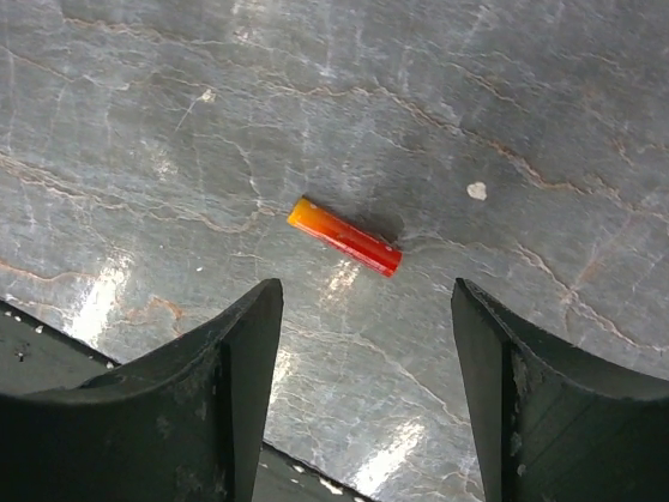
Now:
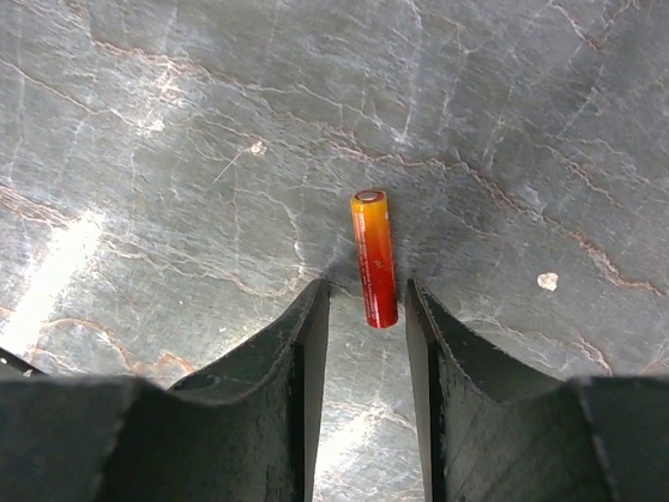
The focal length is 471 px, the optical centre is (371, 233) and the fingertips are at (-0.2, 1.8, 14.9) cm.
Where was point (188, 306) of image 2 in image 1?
[168, 249]
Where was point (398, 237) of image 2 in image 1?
[338, 163]
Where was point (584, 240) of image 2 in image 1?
[502, 147]
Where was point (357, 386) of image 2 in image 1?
[325, 313]
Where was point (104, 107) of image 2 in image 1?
[79, 74]
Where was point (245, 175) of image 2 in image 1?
[200, 121]
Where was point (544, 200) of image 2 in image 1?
[459, 114]
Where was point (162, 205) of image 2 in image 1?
[135, 157]
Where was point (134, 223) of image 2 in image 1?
[114, 176]
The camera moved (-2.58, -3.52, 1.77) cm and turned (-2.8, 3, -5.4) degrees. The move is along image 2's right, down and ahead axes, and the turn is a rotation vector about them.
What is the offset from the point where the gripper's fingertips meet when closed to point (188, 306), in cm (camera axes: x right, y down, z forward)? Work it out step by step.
In image 1: (168, 249)
Lens distortion: small
Without the rotation = (168, 249) rotated by (2.8, -3, 5.4) degrees = (138, 205)
Shift in y = 205 - 306 = -101 px
Pixels from centre = 205 - 233 = -28 px
Depth = (focal length * move down - pixels from centre * move ahead) / shift = (471 * (-3.52) - (-28) * 1.77) / (-101) = (-1657.92 - (-49.56)) / (-101) = -1608.36 / (-101) = 15.9 cm
Right of the camera = (x - centre x) * depth / focal length = (188 - 371) * 15.9 / 471 = -6.2 cm
Down from the camera = (y - centre y) * depth / focal length = (306 - 233) * 15.9 / 471 = 2.5 cm
From the fingertips = (right, down, depth) - fingertips = (-6.2, 2.5, 15.9) - (-0.2, 1.8, 14.9) = (-6.0, 0.7, 1.0) cm
Between the fingers? no
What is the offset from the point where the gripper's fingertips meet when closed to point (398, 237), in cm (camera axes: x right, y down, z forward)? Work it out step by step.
In image 1: (338, 163)
Lens distortion: small
Without the rotation = (338, 163) rotated by (2.8, -3, 5.4) degrees = (321, 135)
Shift in y = 135 - 237 = -102 px
Pixels from centre = 135 - 233 = -98 px
Depth = (focal length * move down - pixels from centre * move ahead) / shift = (471 * (-3.52) - (-98) * 1.77) / (-102) = (-1657.92 - (-173.46)) / (-102) = -1484.46 / (-102) = 14.6 cm
Right of the camera = (x - centre x) * depth / focal length = (398 - 371) * 14.6 / 471 = 0.8 cm
Down from the camera = (y - centre y) * depth / focal length = (237 - 233) * 14.6 / 471 = 0.1 cm
From the fingertips = (right, down, depth) - fingertips = (0.8, 0.1, 14.6) - (-0.2, 1.8, 14.9) = (1.0, -1.7, -0.3) cm
Between the fingers? maybe
